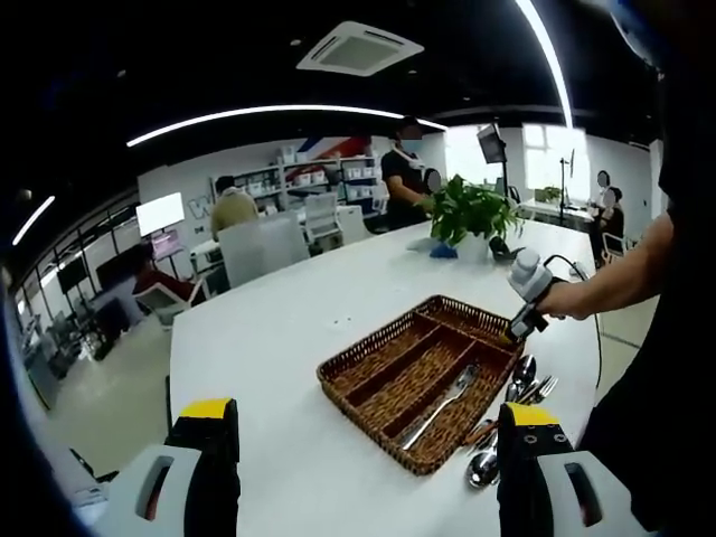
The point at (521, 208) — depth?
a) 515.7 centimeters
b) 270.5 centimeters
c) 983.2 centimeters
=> b
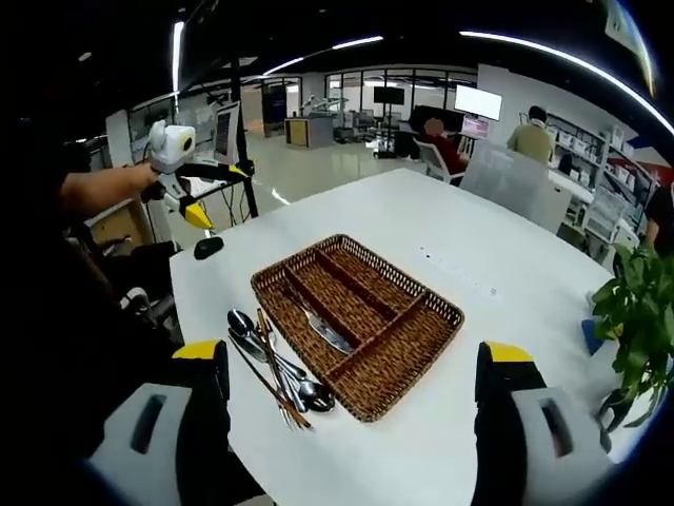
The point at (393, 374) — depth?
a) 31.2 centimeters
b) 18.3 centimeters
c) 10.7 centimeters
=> a
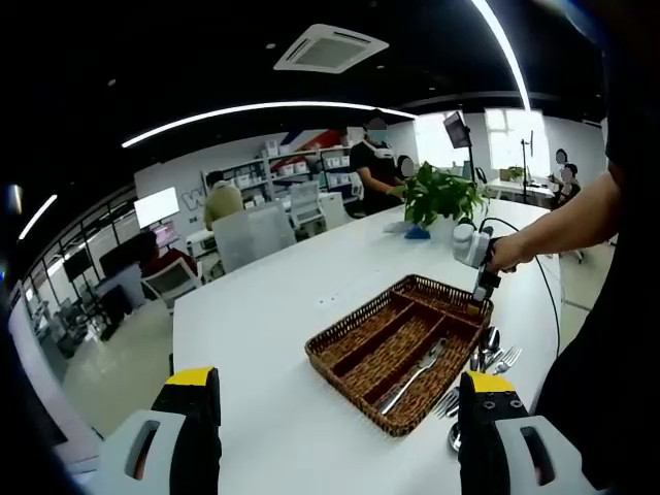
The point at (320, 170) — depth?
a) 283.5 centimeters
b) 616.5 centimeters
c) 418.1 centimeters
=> c
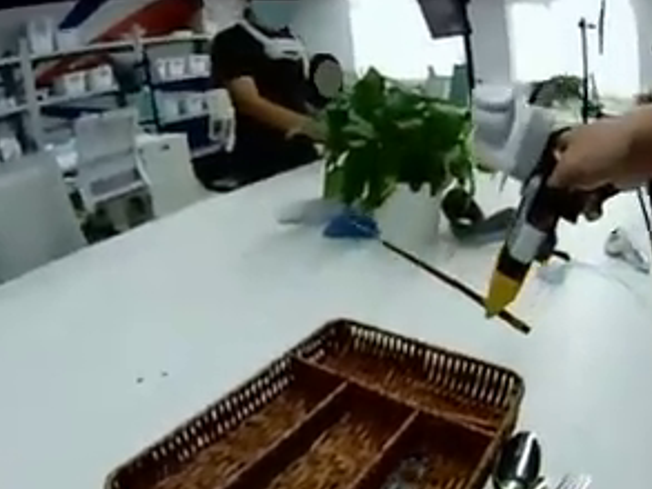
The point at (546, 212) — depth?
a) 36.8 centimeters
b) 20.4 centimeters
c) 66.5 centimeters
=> a
